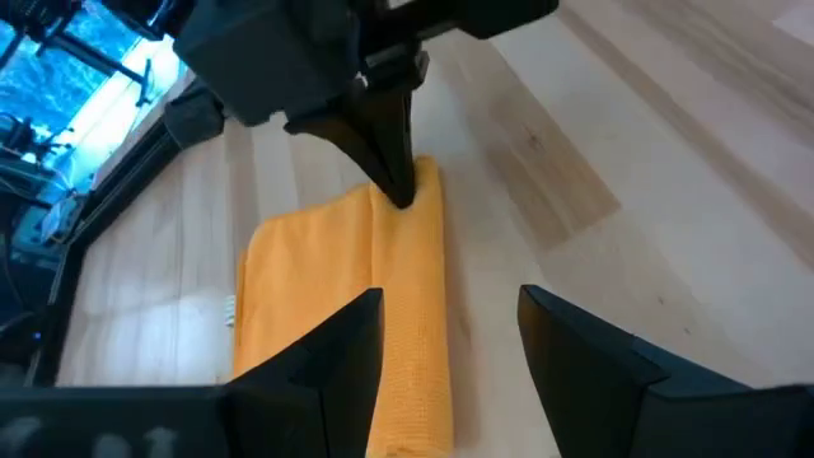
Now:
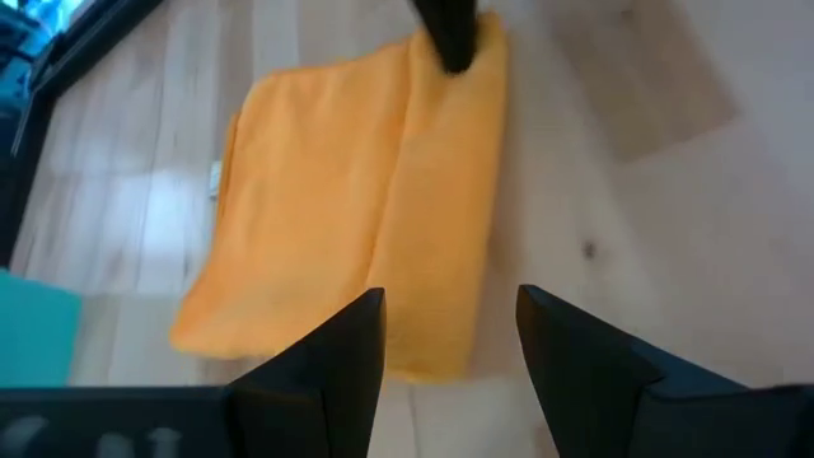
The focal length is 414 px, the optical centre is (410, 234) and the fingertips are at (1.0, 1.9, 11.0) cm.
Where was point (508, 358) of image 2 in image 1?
[487, 426]
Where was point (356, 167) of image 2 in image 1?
[341, 289]
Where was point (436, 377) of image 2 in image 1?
[428, 455]
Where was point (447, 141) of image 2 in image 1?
[404, 264]
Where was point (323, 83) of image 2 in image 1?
[309, 224]
